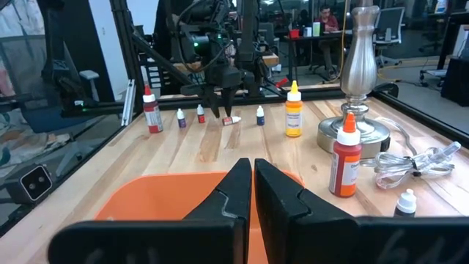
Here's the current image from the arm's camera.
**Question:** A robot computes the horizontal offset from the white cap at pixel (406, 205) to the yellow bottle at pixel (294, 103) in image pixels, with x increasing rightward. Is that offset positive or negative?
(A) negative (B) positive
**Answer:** A

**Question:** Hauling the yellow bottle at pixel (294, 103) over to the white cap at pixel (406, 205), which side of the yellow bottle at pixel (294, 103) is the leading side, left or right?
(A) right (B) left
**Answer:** A

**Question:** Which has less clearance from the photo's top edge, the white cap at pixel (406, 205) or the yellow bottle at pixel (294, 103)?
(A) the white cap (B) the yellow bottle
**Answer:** B

